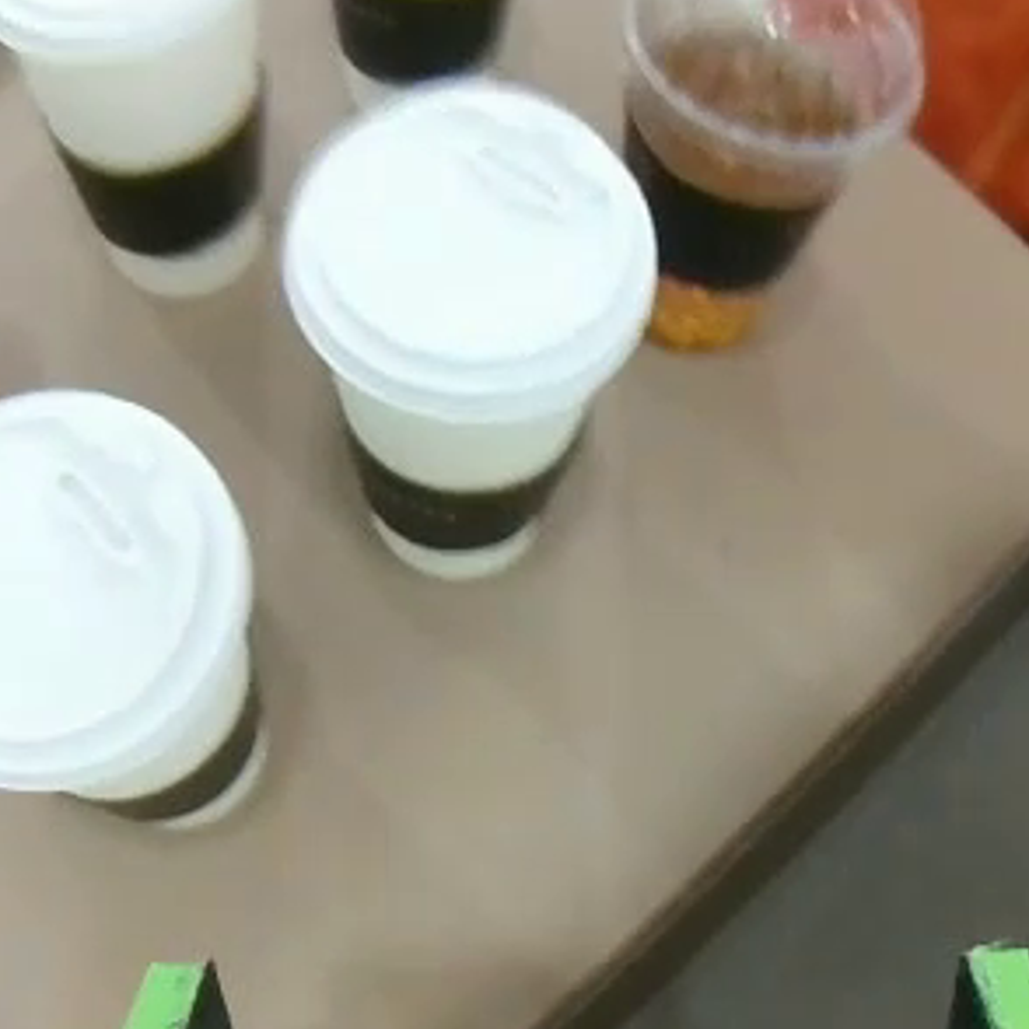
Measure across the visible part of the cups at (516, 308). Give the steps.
Real span ≈ 8.1 cm
Opposite edges: (337, 378), (653, 255)
Span in pixels = √((653 − 337)² + (378 − 255)²) = 339 px
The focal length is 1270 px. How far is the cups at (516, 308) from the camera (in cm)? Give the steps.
Depth = focal length × real span / span in pixels = 1270 × 8.1 / 339 = 30.3 cm
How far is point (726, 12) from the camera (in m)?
0.328
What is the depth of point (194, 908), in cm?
39.4
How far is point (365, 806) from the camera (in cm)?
41.2
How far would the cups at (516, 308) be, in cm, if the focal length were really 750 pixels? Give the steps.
Depth = focal length × real span / span in pixels = 750 × 8.1 / 339 = 17.9 cm
